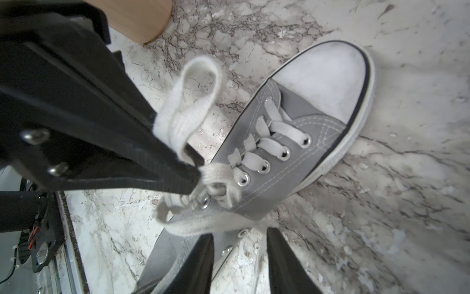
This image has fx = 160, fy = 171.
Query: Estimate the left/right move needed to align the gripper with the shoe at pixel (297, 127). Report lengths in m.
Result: 0.042 m to the right
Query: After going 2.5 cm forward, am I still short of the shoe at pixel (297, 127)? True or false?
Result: True
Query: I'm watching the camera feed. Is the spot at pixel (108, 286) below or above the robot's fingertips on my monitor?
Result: Below
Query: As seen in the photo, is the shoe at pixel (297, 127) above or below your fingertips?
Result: Above
